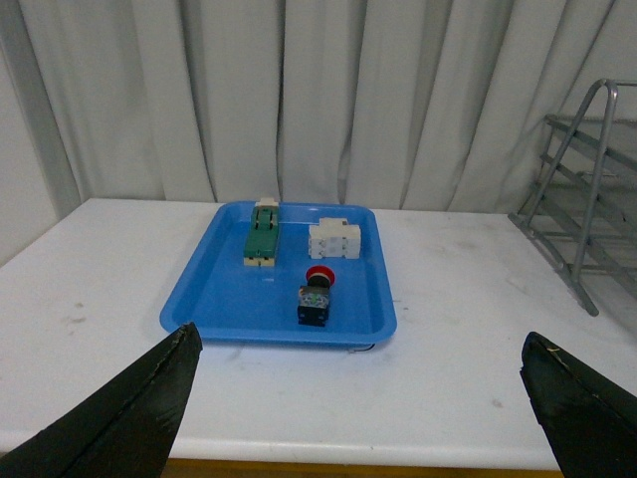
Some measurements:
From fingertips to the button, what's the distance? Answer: 14.5 in
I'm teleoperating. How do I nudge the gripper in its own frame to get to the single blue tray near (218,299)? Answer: left 5.3 in, down 9.6 in, forward 12.9 in
